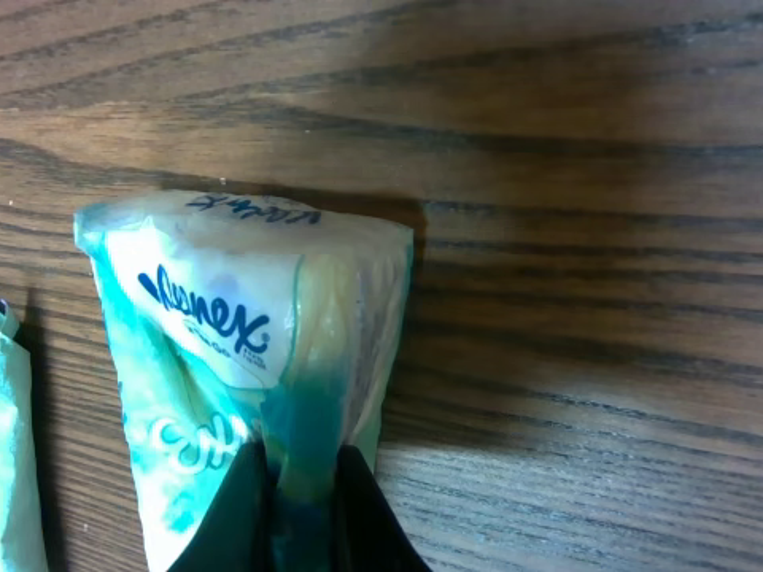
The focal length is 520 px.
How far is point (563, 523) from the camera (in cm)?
9.3
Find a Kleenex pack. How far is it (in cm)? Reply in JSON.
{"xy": [251, 283], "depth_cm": 6.6}
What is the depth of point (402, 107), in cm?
7.9
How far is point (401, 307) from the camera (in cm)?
8.6
